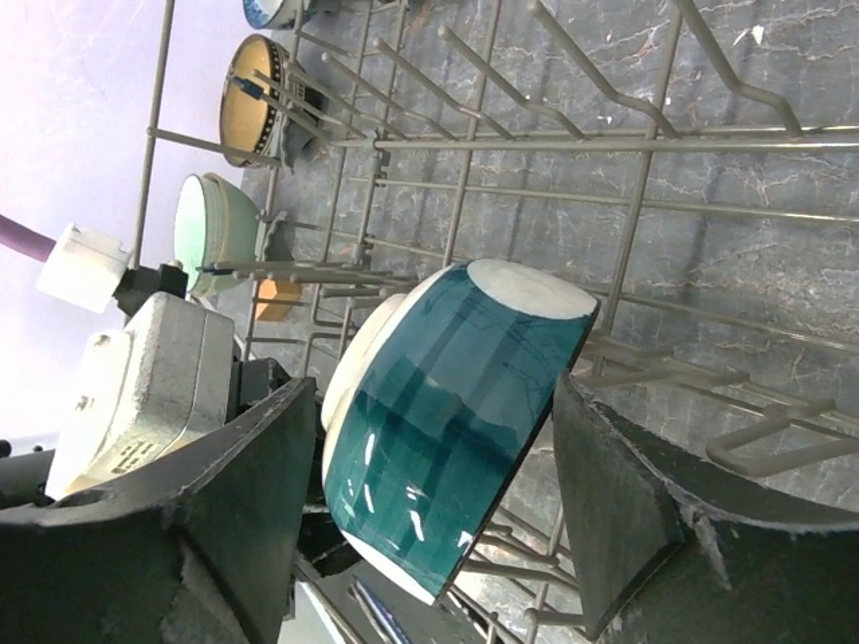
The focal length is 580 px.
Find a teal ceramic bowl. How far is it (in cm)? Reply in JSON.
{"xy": [461, 352], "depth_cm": 14.3}
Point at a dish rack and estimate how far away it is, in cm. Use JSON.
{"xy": [595, 99], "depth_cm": 29.8}
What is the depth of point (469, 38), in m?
0.371
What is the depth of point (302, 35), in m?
0.527
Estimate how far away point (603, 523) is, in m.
0.101
